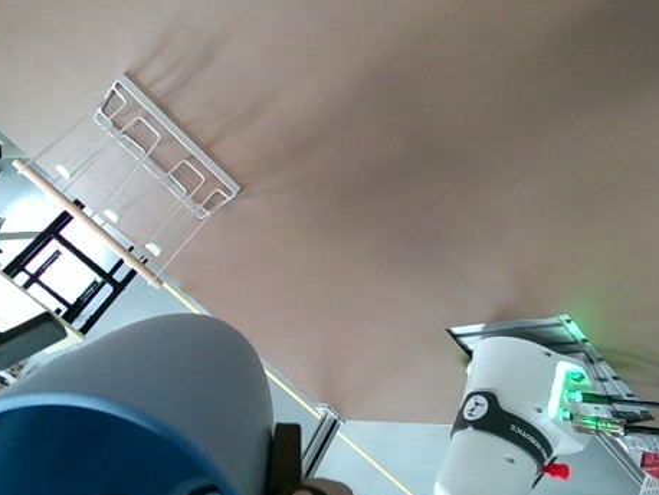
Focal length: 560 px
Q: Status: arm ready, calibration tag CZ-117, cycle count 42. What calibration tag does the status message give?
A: CZ-117
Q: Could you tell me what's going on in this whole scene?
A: A brown surface fills most of the view, with a white wire rack near its edge and part of a white robot glowing green at the lower right. A large grey object with a blue inside is very close to the camera at the lower left. Beyond the surface is a pale floor with a yellow line and some dark framework.
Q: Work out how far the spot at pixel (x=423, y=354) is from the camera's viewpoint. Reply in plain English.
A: The depth is 941 mm.
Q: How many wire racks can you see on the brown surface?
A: There is one wire rack.
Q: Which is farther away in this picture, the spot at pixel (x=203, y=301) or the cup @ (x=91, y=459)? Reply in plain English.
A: Probably the spot at pixel (x=203, y=301).
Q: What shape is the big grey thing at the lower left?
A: It is roughly cylindrical, with a rounded rim.
